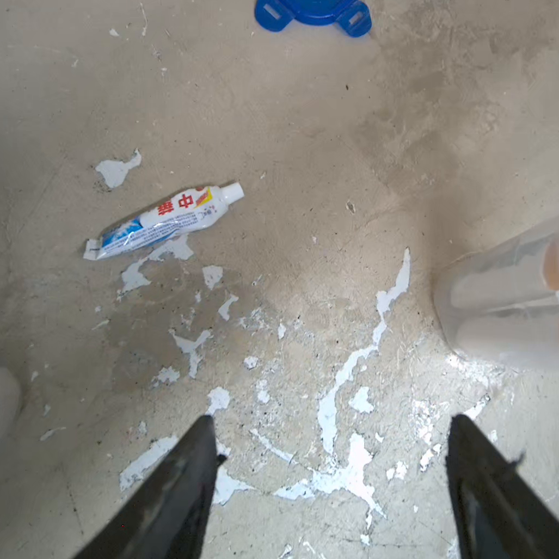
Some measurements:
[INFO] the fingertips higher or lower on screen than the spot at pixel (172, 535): Higher
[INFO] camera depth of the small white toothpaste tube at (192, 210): 10 in
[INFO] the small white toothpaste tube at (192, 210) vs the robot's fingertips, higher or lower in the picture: Higher
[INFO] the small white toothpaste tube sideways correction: Left: 4 in
